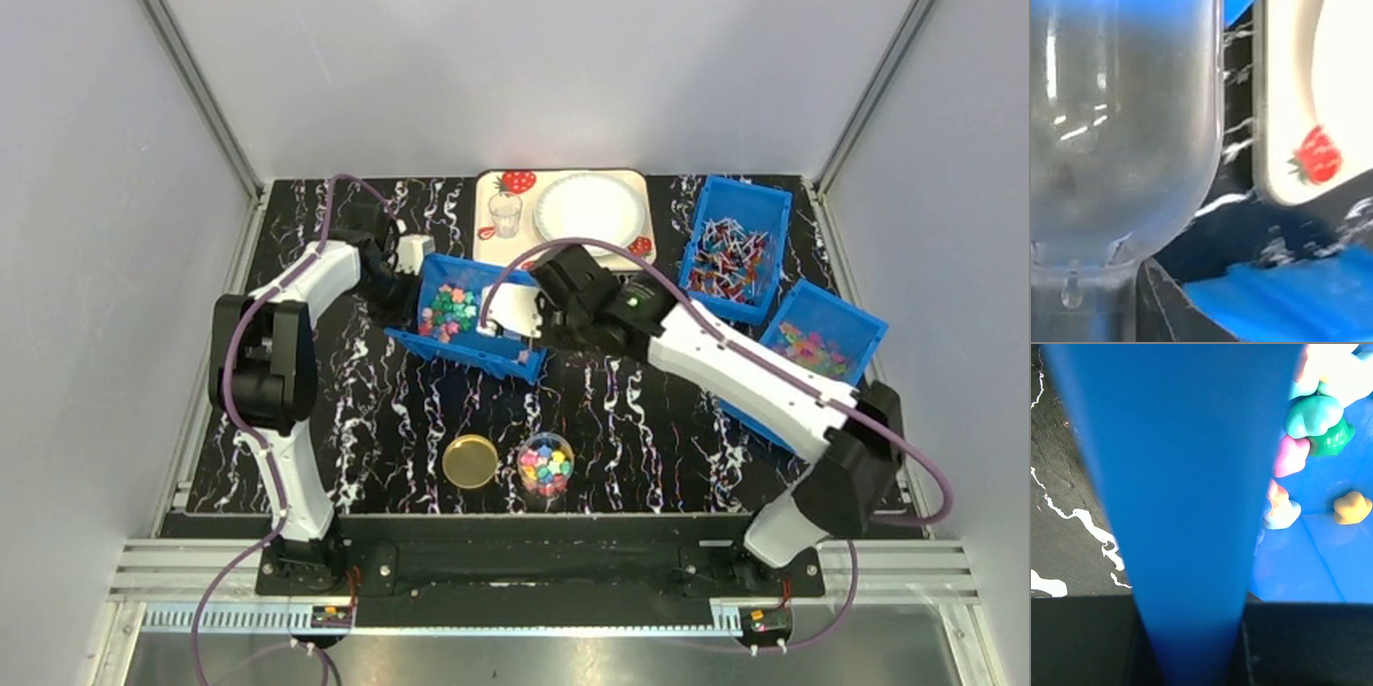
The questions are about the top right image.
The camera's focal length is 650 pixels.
depth to the point at [1118, 200]	126mm
the point at [1061, 308] camera distance	120mm
the point at [1242, 326] depth value	418mm
the point at [1290, 254] distance from lens	544mm
the point at [1226, 165] to the point at [1189, 118] straight line	325mm
depth difference (the point at [1226, 165] farther than the point at [1189, 118])	325mm
camera depth of the point at [1358, 60]	462mm
